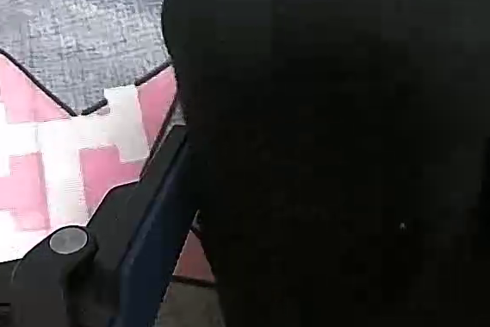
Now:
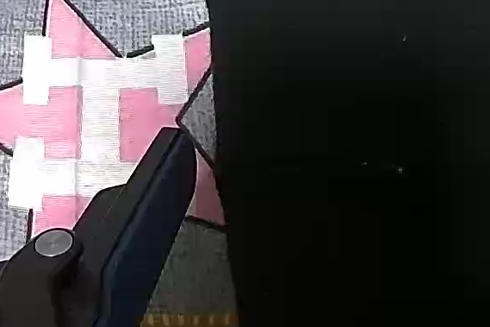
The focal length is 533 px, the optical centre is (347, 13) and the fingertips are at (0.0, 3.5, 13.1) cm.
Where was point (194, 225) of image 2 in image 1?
[174, 285]
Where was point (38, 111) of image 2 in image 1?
[1, 183]
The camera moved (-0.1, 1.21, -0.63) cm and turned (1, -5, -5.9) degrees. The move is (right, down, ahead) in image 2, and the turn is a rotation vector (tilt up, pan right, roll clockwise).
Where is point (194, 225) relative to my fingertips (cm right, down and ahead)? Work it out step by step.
In image 1: (174, 285)
Lens distortion: too large to triangulate
Depth ≈ 13.2 cm
Right of the camera ≈ -4.2 cm
Down from the camera ≈ 5.7 cm
Offset = (right, down, depth) − fingertips = (-4.2, 5.7, 13.2) − (0.0, 3.5, 13.1) = (-4.2, 2.2, 0.1) cm
Between the fingers? no
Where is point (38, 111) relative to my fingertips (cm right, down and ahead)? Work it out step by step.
In image 1: (1, 183)
Lens distortion: too large to triangulate
Depth ≈ 14.4 cm
Right of the camera ≈ -9.7 cm
Down from the camera ≈ 3.1 cm
Offset = (right, down, depth) − fingertips = (-9.7, 3.1, 14.4) − (0.0, 3.5, 13.1) = (-9.7, -0.4, 1.3) cm
Between the fingers? no
